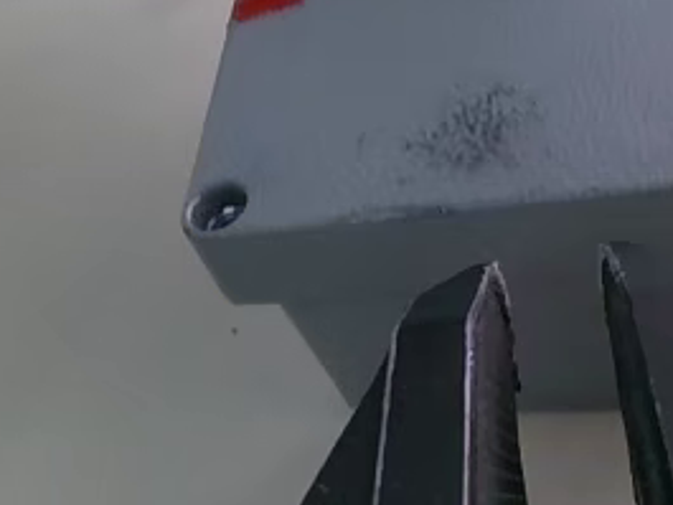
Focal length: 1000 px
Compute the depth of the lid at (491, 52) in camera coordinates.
Approx. 11.6cm
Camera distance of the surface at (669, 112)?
Approx. 10.2cm
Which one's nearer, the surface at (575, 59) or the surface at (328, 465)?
The surface at (328, 465)
